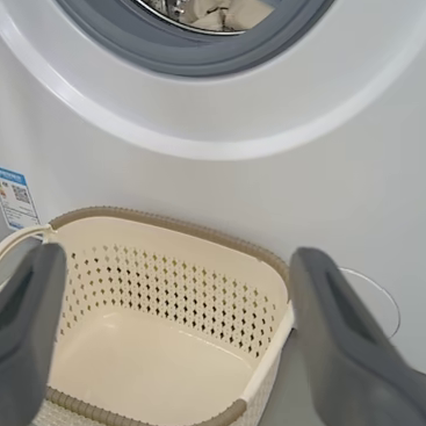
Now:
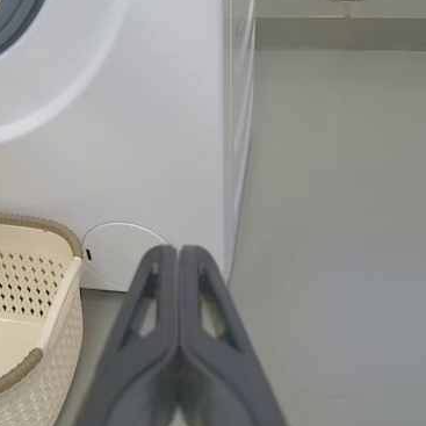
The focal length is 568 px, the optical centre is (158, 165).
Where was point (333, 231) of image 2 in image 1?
out of view
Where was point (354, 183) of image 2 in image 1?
out of view
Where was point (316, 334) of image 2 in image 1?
out of view
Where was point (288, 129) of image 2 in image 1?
out of view
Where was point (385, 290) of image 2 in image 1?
out of view
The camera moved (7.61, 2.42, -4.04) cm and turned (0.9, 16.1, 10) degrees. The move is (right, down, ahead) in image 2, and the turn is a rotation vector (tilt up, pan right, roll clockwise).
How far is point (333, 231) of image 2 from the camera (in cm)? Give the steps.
Same point in image 1: out of view, so can't triangulate
Depth by eye ≈ 70.0 cm
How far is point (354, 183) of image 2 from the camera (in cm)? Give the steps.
Same point in image 1: out of view, so can't triangulate
Depth by eye ≈ 78.0 cm
